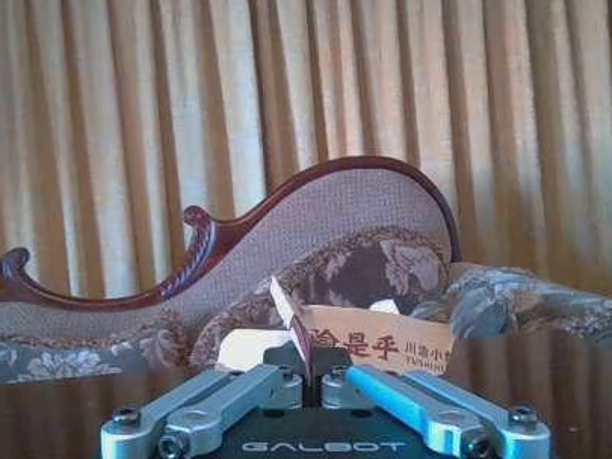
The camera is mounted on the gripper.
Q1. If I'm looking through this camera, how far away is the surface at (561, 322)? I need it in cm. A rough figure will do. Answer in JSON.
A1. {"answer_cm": 108}

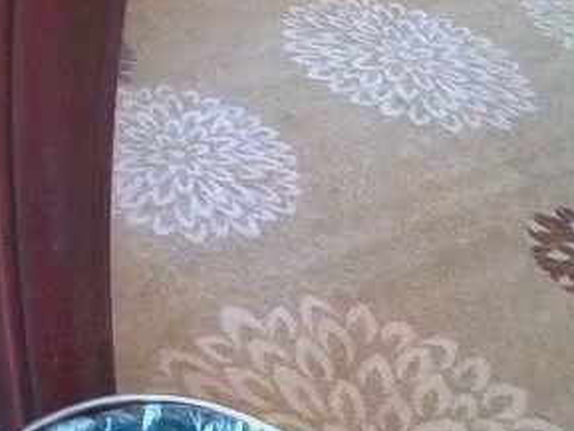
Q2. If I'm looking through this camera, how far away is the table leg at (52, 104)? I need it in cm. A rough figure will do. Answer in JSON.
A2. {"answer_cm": 36}

